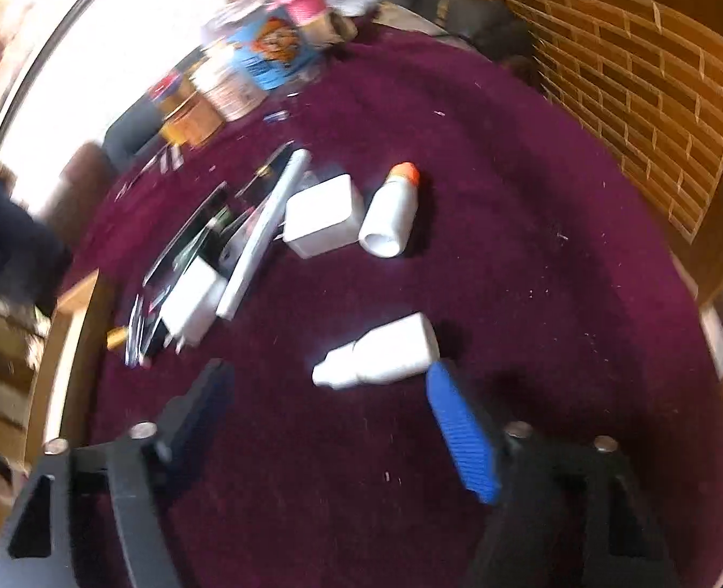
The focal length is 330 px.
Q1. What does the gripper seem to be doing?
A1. Reaching to pick up a bottle

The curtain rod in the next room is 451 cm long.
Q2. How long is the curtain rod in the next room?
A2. The curtain rod in the next room is 451 cm long.

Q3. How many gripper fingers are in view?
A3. Two

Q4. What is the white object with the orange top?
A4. A small bottle

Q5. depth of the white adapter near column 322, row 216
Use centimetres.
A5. 20.9 centimetres or so.

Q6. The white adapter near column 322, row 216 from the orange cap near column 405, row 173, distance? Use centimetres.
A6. Close to 6.2 centimetres.

